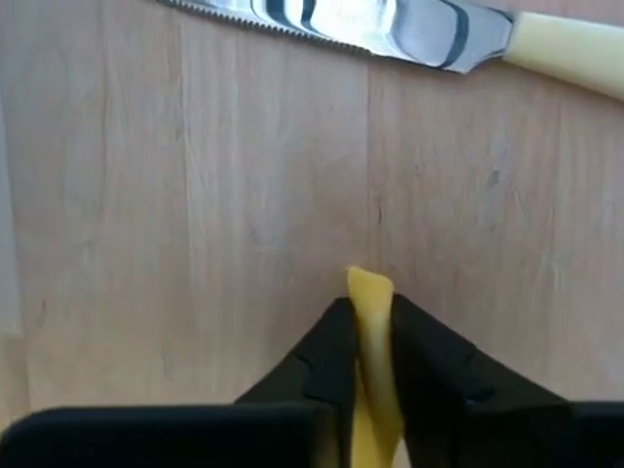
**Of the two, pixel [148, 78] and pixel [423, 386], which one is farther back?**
pixel [148, 78]

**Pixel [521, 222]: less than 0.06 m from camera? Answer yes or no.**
no

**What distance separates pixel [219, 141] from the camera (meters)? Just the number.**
0.095

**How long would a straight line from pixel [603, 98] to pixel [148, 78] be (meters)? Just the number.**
0.100

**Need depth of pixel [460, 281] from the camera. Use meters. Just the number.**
0.097

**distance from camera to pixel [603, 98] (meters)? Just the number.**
0.089

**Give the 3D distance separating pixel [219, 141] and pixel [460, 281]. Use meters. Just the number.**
0.064

